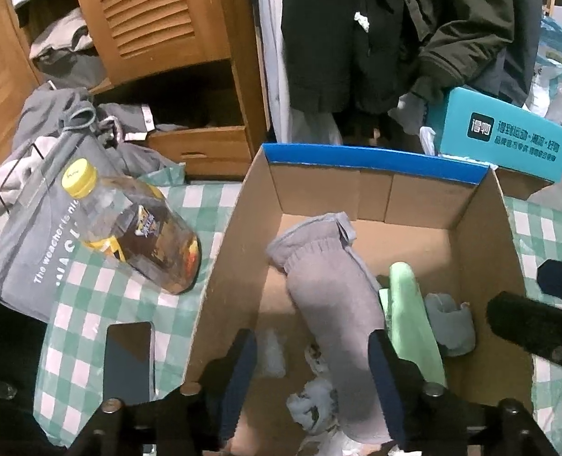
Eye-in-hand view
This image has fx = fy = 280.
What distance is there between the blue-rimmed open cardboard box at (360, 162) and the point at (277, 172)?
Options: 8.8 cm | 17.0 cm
8.8 cm

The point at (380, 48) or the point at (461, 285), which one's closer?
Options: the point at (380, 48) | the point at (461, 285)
the point at (461, 285)

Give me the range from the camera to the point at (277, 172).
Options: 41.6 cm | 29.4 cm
29.4 cm

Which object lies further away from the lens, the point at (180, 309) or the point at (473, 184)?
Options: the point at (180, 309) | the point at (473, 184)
the point at (180, 309)

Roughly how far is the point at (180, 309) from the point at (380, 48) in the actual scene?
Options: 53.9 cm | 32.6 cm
53.9 cm

